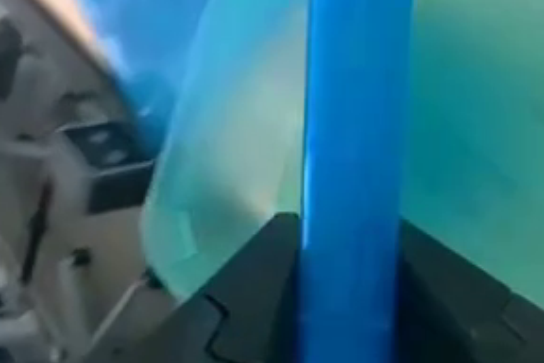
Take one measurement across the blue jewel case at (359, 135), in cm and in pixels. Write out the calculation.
Real size ≈ 1.3 cm
Edges: (304, 133), (402, 138)
Size in the image = √((402 - 304)² + (138 - 133)²) = 98 px
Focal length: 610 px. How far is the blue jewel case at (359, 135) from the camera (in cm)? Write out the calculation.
Depth = focal length · real size / size in the image = 610 · 1.3 / 98 = 8.1 cm
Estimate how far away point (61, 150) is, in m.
0.314
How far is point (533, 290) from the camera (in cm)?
21.0
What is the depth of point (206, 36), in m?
0.307
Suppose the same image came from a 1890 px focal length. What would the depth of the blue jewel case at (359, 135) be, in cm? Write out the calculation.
Depth = focal length · real size / size in the image = 1890 · 1.3 / 98 = 25.1 cm
